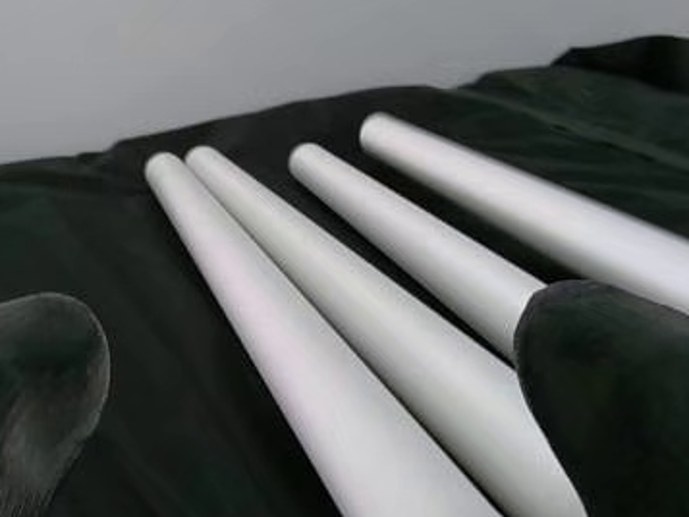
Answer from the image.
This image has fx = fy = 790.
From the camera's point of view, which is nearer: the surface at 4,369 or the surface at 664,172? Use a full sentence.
Depth-wise, of the surface at 4,369 and the surface at 664,172, the nearer is the surface at 4,369.
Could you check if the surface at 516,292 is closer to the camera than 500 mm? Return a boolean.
true
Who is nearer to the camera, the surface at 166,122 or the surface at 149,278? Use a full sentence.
The surface at 166,122 and the surface at 149,278 differ in depth, and the closer of them is the surface at 149,278.
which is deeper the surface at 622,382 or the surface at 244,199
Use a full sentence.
From the camera's viewpoint, the farther of the surface at 622,382 and the surface at 244,199 is the surface at 244,199.
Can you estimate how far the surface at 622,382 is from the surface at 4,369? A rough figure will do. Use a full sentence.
Measured in 3D, the distance from the surface at 4,369 to the surface at 622,382 is 60 mm.
